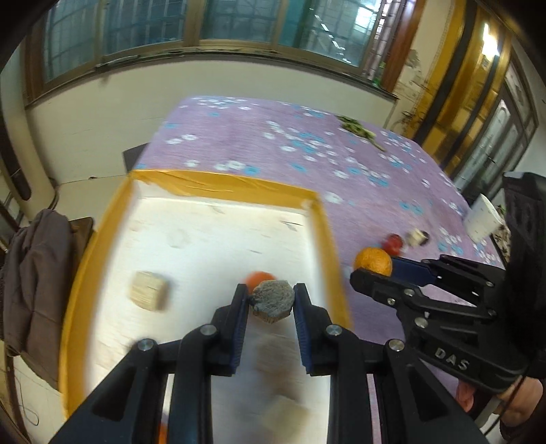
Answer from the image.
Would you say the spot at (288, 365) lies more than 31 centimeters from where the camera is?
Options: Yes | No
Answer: No
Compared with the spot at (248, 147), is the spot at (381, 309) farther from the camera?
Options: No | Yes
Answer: No
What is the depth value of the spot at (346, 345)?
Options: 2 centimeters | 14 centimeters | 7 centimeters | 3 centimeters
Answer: 7 centimeters
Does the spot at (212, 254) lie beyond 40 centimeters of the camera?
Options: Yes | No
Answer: No
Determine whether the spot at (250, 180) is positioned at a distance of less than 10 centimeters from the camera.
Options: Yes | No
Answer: No
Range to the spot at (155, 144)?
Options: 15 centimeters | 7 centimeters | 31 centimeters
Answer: 31 centimeters
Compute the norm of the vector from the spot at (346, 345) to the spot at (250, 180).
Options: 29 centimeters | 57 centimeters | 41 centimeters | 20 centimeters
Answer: 20 centimeters
